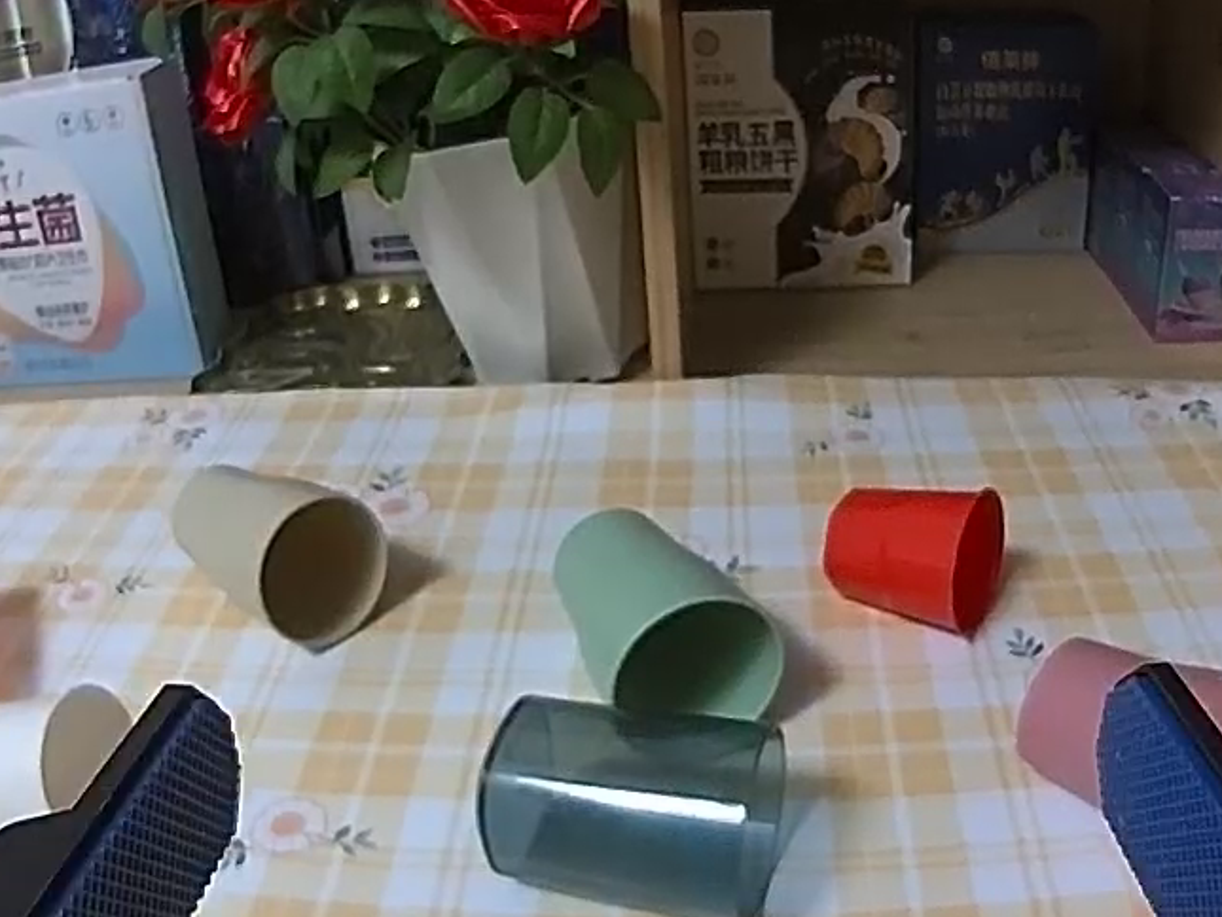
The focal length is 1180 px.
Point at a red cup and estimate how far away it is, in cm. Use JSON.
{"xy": [923, 556], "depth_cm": 47.9}
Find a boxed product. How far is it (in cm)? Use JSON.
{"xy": [796, 93], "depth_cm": 84.3}
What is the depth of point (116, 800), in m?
0.087
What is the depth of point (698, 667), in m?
0.475
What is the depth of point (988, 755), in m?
0.434
